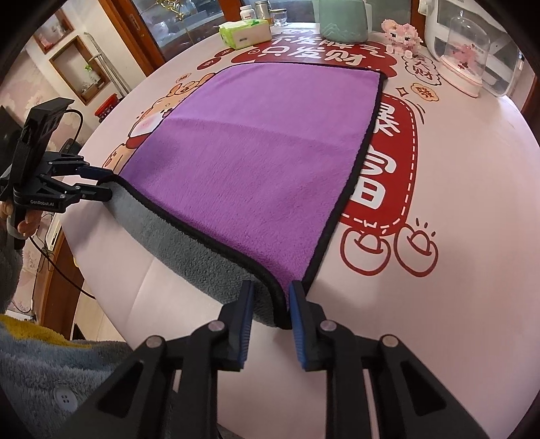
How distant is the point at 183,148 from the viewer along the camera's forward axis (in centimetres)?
21.6

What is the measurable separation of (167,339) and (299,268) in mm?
127

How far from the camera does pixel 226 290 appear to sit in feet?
0.431

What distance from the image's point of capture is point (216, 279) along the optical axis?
0.135 meters

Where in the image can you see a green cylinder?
[341, 17]

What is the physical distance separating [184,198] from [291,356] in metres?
0.165

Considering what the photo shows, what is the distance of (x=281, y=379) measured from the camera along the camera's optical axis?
0.120m

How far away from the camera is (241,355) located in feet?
0.214

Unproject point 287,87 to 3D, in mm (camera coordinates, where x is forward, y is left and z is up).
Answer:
(225, -21, 192)

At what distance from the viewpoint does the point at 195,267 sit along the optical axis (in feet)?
0.466

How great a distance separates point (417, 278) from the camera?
125 millimetres

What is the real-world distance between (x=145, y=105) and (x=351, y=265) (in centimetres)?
48.3

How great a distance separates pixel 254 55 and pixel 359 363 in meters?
0.490

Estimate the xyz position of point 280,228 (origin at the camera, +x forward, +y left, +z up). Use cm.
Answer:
(15.6, -0.7, 0.3)

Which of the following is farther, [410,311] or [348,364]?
[410,311]

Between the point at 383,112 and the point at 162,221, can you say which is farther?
the point at 383,112

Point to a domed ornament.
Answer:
(464, 57)

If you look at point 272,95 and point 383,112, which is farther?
point 272,95

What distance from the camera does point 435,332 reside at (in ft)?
0.348
